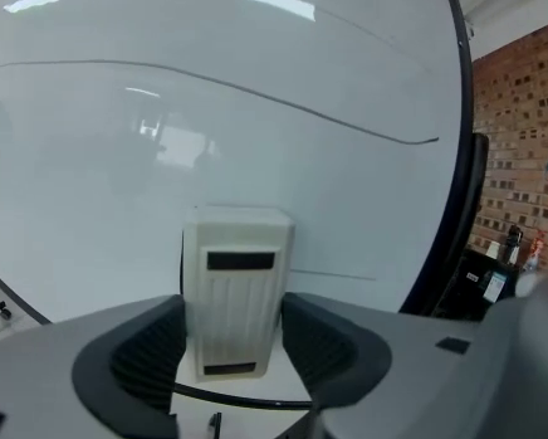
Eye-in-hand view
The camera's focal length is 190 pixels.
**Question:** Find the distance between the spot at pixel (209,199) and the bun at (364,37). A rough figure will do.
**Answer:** I can't answer that: there isn't a bun in the photo.

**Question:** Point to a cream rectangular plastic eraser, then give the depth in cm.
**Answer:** (236,274), 9 centimetres

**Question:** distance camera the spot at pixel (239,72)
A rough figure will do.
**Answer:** 10 centimetres

